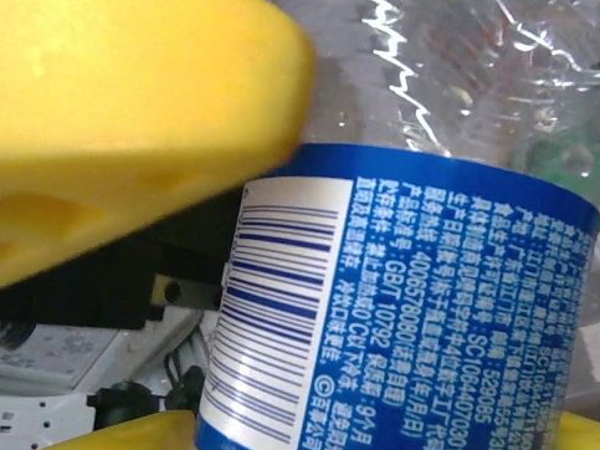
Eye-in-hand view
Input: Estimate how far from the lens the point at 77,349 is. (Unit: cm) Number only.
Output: 80.7
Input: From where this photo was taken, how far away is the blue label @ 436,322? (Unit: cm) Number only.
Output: 5.6
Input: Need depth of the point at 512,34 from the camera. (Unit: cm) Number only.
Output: 7.3
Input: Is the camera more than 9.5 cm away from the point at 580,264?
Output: no
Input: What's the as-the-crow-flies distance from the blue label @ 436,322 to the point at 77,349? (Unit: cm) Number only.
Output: 86.2
